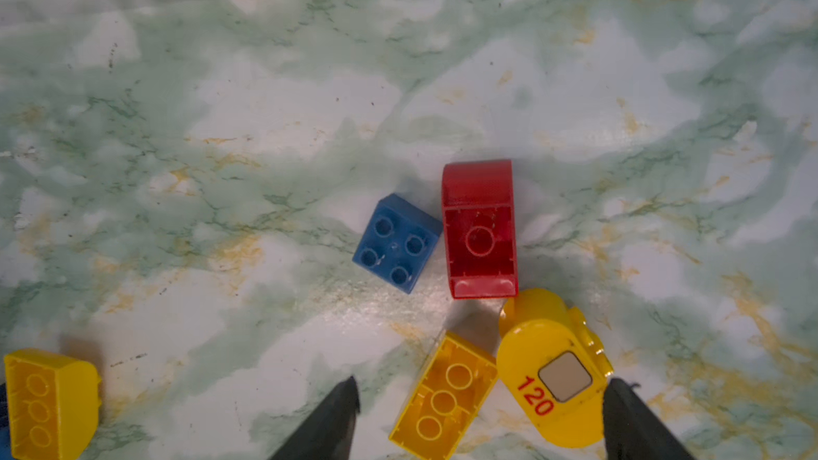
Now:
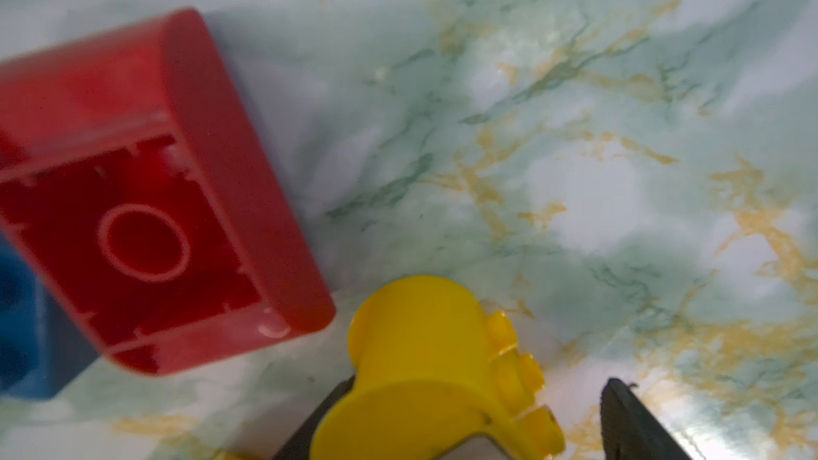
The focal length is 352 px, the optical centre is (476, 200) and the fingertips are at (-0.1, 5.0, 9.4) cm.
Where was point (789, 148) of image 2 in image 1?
[768, 271]
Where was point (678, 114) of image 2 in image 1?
[704, 240]
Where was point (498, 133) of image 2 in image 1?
[612, 228]
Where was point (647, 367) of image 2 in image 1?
[673, 383]
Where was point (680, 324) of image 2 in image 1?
[697, 360]
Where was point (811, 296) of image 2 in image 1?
[785, 367]
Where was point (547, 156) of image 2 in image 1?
[634, 244]
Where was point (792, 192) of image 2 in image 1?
[770, 297]
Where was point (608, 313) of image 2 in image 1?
[654, 339]
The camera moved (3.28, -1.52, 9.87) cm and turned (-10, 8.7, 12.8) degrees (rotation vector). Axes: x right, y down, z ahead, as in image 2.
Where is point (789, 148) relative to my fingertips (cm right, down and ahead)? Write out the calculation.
In image 1: (768, 271)
Lens distortion: small
With the camera's turn undone = (768, 271) rotated by (10, -8.7, -12.8) degrees = (688, 152)
Parallax in x = 688 - 789 = -101 px
Pixels from centre = 688 - 476 = 212 px
Depth = (focal length × move right - pixels from centre × move ahead) / parallax = (352 × 3.28 - 212 × 9.87) / (-101) = (1154.56 - 2092.44) / (-101) = -937.88 / (-101) = 9.3 cm
Right of the camera = (x - centre x) × depth / focal length = (789 - 476) × 9.3 / 352 = 8.3 cm
Down from the camera = (y - centre y) × depth / focal length = (148 - 200) × 9.3 / 352 = -1.4 cm
From the fingertips = (right, down, depth) - fingertips = (8.3, -1.4, 9.3) - (-0.1, 5.0, 9.4) = (8.4, -6.4, -0.1) cm
Between the fingers? no
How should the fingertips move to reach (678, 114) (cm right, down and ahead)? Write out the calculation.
In image 1: (704, 240)
Lens distortion: small
With the camera's turn undone = (704, 240) rotated by (10, -8.7, -12.8) degrees = (632, 136)
Parallax in x = 632 - 678 = -46 px
Pixels from centre = 632 - 476 = 156 px
Depth = (focal length × move right - pixels from centre × move ahead) / parallax = (352 × 3.28 - 156 × 9.87) / (-46) = (1154.56 - 1539.72) / (-46) = -385.16 / (-46) = 8.4 cm
Right of the camera ≈ 4.8 cm
Down from the camera ≈ -1.9 cm
From the fingertips = (right, down, depth) - fingertips = (4.8, -1.9, 8.4) - (-0.1, 5.0, 9.4) = (4.9, -6.9, -1.0) cm
Between the fingers? no
